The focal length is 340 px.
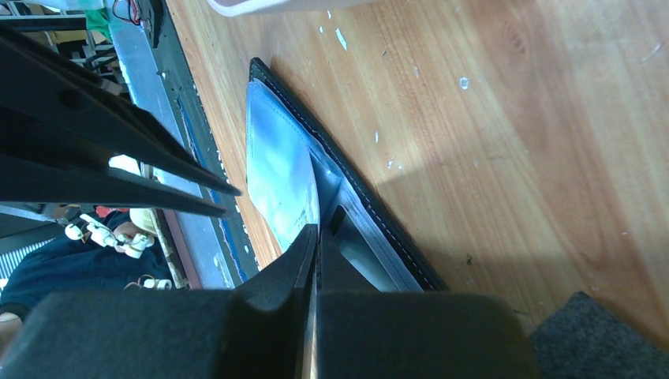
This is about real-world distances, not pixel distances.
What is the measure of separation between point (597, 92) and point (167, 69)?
0.402 metres

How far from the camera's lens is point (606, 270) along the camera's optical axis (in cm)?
7.3

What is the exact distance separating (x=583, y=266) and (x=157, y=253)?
1.158 metres

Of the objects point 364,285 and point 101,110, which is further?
point 101,110

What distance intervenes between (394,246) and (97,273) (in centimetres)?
113.3

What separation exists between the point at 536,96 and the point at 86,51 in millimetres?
5165

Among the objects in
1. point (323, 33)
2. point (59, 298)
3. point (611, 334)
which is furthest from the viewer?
point (323, 33)

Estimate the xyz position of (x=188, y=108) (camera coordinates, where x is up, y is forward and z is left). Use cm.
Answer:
(8.2, 35.3, 15.0)

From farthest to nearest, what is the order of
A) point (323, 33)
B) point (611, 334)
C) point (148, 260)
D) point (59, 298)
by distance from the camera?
point (148, 260) > point (323, 33) > point (611, 334) > point (59, 298)

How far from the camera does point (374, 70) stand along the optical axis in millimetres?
114

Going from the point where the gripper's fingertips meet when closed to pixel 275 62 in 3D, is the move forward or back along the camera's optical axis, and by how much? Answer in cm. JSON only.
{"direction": "forward", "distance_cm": 2.1}

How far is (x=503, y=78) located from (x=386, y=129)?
4.4cm

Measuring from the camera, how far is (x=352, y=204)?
0.140m

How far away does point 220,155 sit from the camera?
304 mm

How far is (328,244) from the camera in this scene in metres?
0.117

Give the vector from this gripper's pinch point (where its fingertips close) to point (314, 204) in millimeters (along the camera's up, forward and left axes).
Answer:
(11, 11, 2)

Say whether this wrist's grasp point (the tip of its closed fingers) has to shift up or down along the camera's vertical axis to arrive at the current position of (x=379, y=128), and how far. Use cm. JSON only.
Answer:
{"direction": "up", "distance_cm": 4.0}

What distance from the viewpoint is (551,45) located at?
69mm

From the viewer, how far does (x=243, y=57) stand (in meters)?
0.200

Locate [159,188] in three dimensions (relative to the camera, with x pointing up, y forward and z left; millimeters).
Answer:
(0, 161, 82)

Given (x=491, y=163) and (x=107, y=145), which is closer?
(x=491, y=163)

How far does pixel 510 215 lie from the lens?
0.288 feet

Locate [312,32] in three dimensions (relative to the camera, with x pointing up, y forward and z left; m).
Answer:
(0.062, 0.137, 0.008)

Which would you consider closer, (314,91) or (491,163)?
(491,163)

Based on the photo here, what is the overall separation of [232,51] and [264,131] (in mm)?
68

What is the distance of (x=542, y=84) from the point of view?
73 millimetres

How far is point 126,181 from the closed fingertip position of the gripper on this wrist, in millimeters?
88
